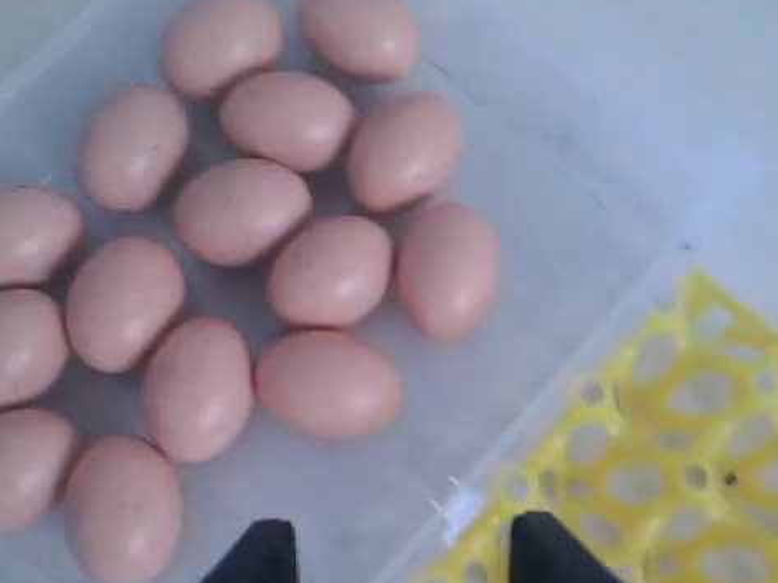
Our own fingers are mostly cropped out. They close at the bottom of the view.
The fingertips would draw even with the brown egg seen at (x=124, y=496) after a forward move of 6.5 in.
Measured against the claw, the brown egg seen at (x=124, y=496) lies left.
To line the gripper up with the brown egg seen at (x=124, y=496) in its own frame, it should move 3.9 in left and 3.3 in down.
